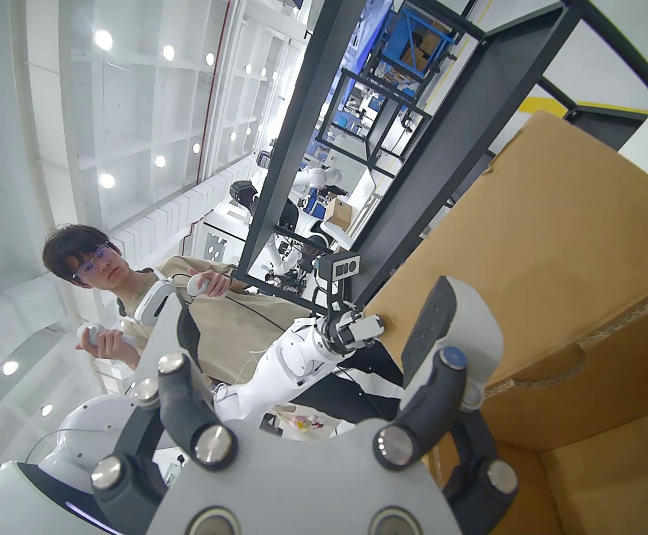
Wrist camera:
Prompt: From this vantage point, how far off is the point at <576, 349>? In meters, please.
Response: 0.142 m.

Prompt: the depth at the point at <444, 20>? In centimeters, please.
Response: 57.7 cm.

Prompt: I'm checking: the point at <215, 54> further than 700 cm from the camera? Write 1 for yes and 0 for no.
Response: 0

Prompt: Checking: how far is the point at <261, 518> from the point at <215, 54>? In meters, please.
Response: 5.569 m.

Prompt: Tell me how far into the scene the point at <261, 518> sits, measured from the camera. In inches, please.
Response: 1.8 in.

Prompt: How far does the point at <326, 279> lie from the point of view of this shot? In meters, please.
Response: 0.360 m.

